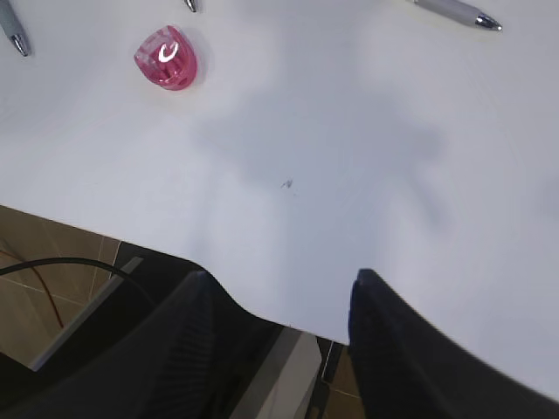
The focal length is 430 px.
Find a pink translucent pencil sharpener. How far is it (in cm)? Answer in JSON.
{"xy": [166, 58], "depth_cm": 29.7}
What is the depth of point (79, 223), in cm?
33.3
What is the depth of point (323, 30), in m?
0.296
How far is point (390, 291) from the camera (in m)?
0.103
